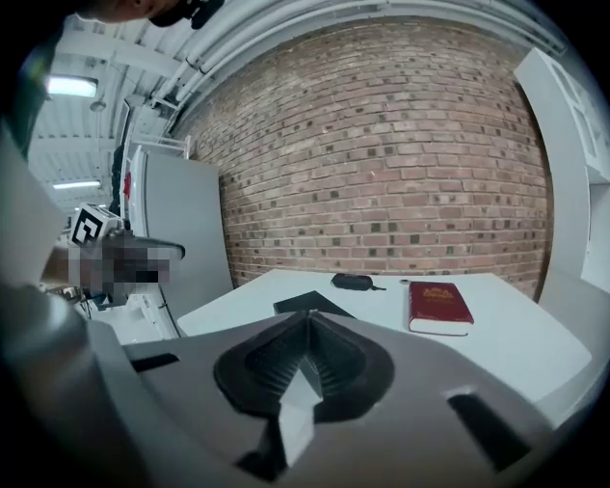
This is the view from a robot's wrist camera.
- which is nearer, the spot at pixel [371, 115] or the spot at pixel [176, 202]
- The spot at pixel [371, 115]
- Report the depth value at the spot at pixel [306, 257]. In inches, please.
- Approx. 31.7 in
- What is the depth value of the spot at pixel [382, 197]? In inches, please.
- Approx. 23.2 in
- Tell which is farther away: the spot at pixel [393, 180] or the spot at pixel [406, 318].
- The spot at pixel [393, 180]
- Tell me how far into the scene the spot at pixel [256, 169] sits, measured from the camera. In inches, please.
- Approx. 32.9 in
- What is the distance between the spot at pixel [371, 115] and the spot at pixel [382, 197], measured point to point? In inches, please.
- Approx. 16.4 in
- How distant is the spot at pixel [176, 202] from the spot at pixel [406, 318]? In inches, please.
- Approx. 45.4 in
